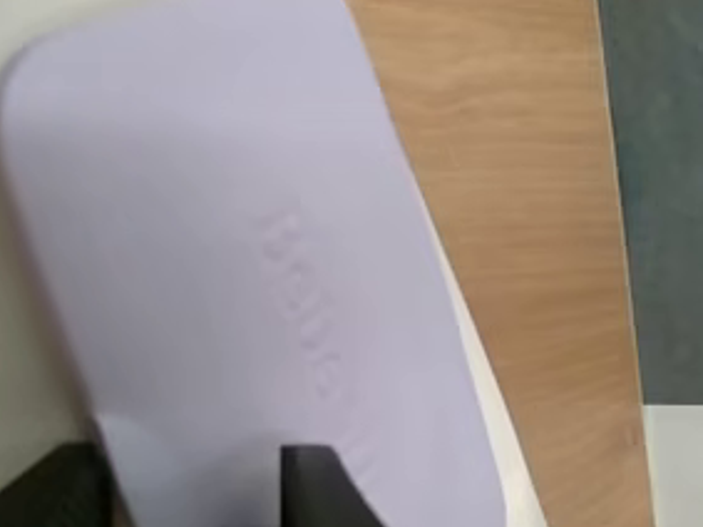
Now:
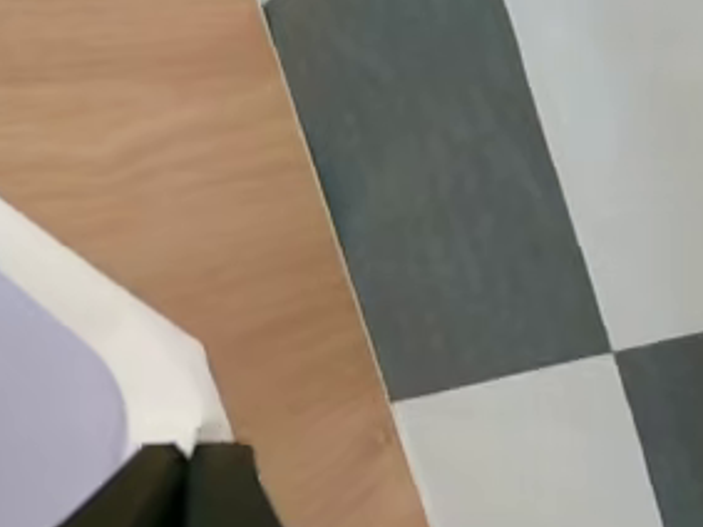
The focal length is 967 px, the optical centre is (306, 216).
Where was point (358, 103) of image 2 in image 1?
[682, 88]
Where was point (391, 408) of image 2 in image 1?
[642, 410]
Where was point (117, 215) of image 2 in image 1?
[439, 149]
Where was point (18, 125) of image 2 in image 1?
[368, 38]
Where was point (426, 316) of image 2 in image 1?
out of view
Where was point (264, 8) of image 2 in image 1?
out of view
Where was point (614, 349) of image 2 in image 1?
out of view
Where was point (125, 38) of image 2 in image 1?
out of view
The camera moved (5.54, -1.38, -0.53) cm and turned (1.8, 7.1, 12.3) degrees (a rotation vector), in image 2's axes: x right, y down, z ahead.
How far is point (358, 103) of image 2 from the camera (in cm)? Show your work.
Match in image 1: (682, 88)
Lens distortion: small
Without the rotation = (682, 88) rotated by (-1.8, -7.1, -12.3) degrees = (519, 61)
Shift in x = 519 - 358 = 161 px
Pixels from centre = 519 - 306 = 213 px
Depth = (focal length × move right - pixels from centre × move ahead) / shift = (967 × 5.54 - 213 × (-0.53)) / 161 = (5357.18 - (-112.89)) / 161 = 5470.07 / 161 = 34.0 cm
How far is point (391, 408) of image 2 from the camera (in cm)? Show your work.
Match in image 1: (642, 410)
Lens distortion: small
Without the rotation = (642, 410) rotated by (-1.8, -7.1, -12.3) degrees = (550, 373)
Shift in x = 550 - 391 = 159 px
Pixels from centre = 550 - 306 = 244 px
Depth = (focal length × move right - pixels from centre × move ahead) / shift = (967 × 5.54 - 244 × (-0.53)) / 159 = (5357.18 - (-129.32)) / 159 = 5486.5 / 159 = 34.5 cm
